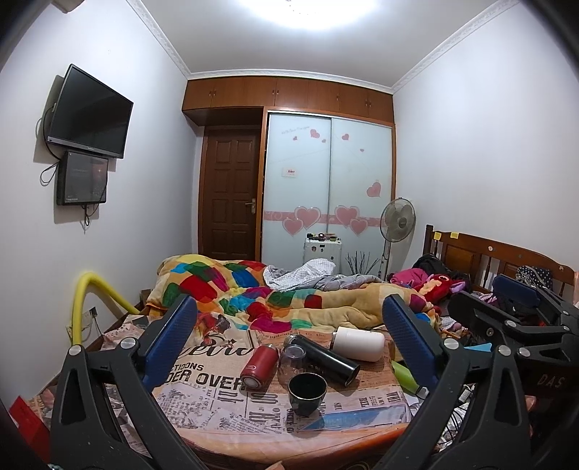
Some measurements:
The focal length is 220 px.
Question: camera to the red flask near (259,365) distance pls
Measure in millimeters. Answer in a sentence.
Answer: Seen from the camera, the red flask near (259,365) lies at a depth of 424 millimeters.

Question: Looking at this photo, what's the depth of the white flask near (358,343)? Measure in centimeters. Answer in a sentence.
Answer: Seen from the camera, the white flask near (358,343) lies at a depth of 49.0 centimeters.

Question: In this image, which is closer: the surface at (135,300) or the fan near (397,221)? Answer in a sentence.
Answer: Checking the surface at (135,300) against the fan near (397,221), the one with less depth is the surface at (135,300).

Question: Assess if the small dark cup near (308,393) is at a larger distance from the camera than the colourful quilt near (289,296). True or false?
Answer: False

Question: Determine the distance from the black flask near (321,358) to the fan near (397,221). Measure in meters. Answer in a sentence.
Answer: Going straight from the black flask near (321,358) to the fan near (397,221) covers 1.743 meters.

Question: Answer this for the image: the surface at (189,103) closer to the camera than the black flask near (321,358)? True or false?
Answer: False

